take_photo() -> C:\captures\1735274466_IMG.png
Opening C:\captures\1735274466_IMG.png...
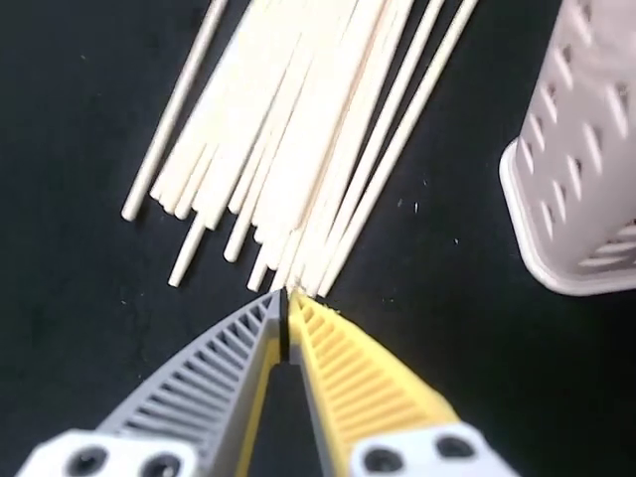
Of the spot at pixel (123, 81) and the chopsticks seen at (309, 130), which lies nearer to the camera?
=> the chopsticks seen at (309, 130)
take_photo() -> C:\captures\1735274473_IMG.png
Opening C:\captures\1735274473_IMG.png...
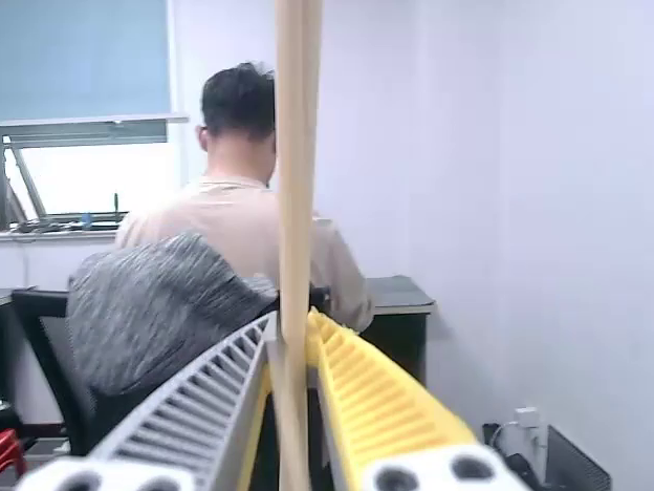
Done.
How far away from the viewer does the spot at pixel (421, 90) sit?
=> about 1708 millimeters
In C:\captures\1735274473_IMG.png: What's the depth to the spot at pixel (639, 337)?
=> about 1008 millimeters
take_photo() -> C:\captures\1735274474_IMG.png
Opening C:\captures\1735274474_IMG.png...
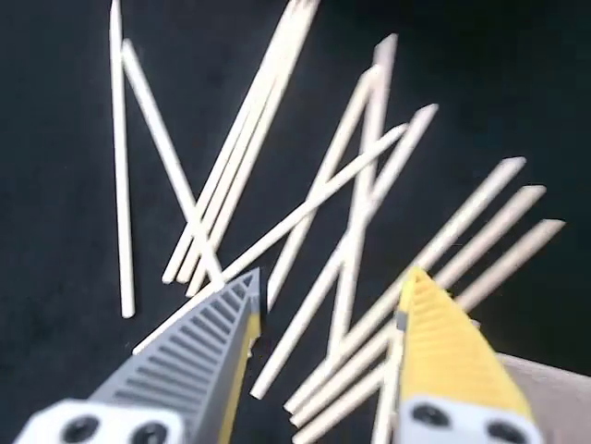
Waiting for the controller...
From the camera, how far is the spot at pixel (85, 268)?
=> about 233 millimeters
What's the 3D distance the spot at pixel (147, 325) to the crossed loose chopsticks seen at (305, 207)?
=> about 108 millimeters
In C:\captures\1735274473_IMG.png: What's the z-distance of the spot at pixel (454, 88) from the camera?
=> about 1640 millimeters
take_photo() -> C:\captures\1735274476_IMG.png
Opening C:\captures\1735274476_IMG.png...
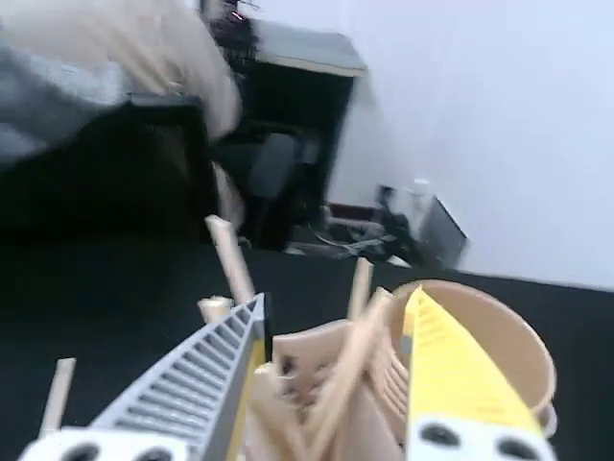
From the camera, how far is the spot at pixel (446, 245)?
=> about 1386 millimeters
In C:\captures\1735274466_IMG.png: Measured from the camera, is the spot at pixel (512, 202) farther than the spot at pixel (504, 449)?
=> yep
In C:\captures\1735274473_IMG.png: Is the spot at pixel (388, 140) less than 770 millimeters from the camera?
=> nope
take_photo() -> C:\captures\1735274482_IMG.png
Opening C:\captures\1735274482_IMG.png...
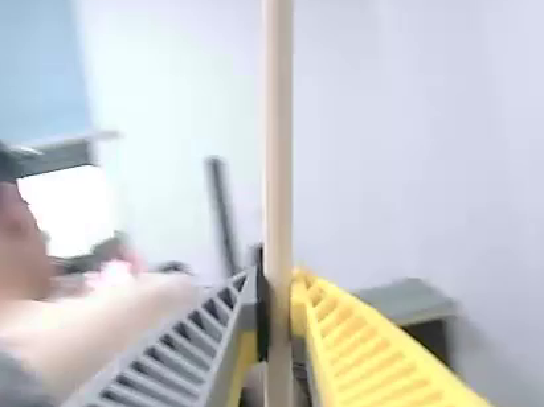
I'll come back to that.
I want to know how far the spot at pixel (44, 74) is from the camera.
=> about 1884 millimeters
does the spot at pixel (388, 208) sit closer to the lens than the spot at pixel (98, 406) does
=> nope
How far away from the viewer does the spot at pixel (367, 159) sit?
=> about 1766 millimeters
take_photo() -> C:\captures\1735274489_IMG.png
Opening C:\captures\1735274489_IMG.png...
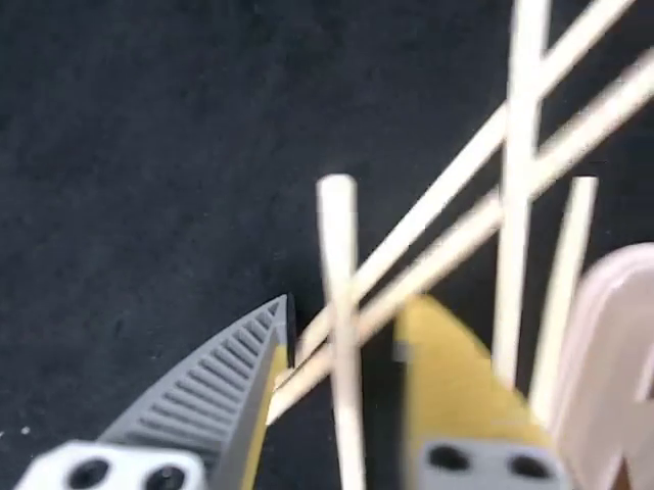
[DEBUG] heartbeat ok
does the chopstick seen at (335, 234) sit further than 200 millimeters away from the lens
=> nope
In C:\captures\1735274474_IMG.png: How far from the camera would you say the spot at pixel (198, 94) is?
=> about 249 millimeters
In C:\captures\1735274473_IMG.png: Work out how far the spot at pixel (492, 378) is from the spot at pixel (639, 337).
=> about 720 millimeters
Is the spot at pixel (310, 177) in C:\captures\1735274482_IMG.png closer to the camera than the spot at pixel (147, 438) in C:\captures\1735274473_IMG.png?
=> nope
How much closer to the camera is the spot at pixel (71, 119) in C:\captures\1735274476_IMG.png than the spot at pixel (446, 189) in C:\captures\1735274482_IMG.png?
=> 1302 millimeters
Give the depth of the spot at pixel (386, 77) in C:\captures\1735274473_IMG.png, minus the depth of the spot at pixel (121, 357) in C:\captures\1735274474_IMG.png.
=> 1528 millimeters
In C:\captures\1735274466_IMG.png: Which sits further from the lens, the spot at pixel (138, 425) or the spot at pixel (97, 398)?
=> the spot at pixel (97, 398)
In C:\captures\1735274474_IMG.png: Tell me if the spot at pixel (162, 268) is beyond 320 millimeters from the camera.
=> nope
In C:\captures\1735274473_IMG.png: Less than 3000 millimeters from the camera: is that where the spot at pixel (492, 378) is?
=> yep
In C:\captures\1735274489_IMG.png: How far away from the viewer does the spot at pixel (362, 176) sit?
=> about 113 millimeters
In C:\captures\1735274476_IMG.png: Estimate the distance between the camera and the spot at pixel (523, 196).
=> about 1046 millimeters
